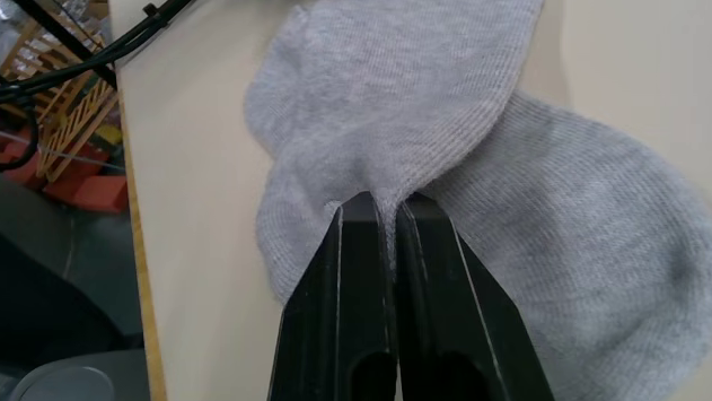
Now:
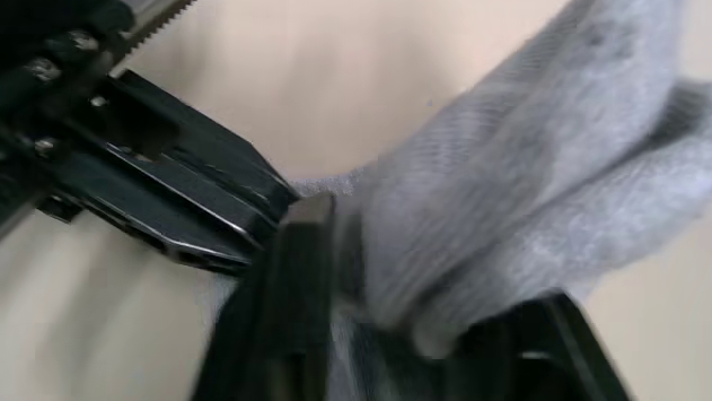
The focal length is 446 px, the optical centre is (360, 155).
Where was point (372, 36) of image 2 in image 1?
out of view
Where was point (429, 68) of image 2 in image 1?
out of view
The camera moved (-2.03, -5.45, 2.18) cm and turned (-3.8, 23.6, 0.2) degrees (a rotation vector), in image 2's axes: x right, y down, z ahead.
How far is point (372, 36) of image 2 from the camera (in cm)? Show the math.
Same point in image 1: out of view, so can't triangulate
Depth by eye ≈ 16.5 cm
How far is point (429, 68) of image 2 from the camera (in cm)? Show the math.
Same point in image 1: out of view, so can't triangulate
Depth by eye ≈ 15.5 cm
